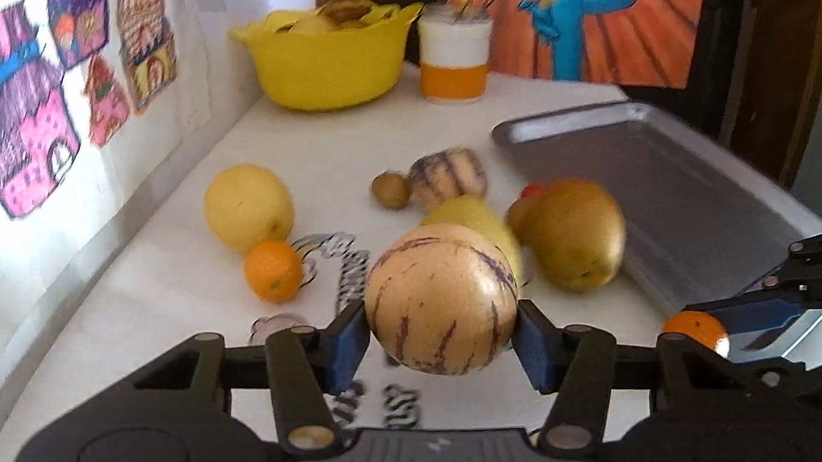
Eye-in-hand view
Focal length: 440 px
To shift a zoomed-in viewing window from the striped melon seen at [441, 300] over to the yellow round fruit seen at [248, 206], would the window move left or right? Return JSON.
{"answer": "left"}
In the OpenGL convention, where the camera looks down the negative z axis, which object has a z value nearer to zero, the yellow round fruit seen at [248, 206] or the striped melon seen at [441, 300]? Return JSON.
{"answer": "the striped melon"}
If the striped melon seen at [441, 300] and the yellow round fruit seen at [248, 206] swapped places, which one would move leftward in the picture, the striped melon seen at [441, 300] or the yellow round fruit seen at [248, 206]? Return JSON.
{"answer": "the striped melon"}
